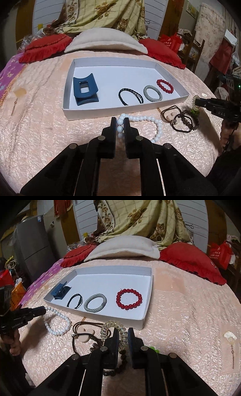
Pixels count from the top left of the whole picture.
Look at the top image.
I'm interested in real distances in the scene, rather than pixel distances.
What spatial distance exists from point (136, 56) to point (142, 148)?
473 mm

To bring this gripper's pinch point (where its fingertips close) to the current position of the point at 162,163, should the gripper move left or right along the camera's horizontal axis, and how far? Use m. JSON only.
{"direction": "right", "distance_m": 0.034}

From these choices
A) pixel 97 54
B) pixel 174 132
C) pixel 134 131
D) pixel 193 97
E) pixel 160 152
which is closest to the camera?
pixel 160 152

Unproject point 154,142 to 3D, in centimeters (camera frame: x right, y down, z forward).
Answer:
(6.5, 8.0, 14.8)

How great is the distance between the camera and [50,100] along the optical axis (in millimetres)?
164

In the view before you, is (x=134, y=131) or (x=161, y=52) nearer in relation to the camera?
(x=134, y=131)

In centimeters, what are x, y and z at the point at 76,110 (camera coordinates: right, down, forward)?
(-6.7, 1.9, 13.5)

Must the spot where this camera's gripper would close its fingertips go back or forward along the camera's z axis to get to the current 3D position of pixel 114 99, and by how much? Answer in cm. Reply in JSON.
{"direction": "forward", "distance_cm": 7.4}

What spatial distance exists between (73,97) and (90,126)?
0.082m

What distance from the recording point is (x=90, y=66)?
11.49 inches

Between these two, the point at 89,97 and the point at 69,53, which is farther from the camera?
the point at 69,53

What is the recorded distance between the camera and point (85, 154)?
0.057m

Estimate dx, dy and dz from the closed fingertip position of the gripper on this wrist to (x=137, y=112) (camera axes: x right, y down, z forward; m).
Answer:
(0.039, -0.006, 0.061)

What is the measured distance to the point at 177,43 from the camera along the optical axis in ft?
2.992

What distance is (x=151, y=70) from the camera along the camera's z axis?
1.195ft

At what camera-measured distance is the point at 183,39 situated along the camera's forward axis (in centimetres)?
86.9

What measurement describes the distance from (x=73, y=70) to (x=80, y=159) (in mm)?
257

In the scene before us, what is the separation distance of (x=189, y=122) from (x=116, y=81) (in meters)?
0.234

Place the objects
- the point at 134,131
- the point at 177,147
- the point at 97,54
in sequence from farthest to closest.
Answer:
1. the point at 97,54
2. the point at 177,147
3. the point at 134,131

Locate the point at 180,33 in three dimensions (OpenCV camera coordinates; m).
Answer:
(0.875, -0.921, 0.857)

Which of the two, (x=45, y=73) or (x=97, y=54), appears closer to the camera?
(x=45, y=73)

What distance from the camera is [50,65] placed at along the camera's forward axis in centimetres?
27.0

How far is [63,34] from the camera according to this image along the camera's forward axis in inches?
14.21

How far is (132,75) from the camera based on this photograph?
0.292m

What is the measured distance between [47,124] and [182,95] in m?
0.376

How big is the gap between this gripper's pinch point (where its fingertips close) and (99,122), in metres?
0.046

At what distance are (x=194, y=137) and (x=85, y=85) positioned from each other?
30.3cm
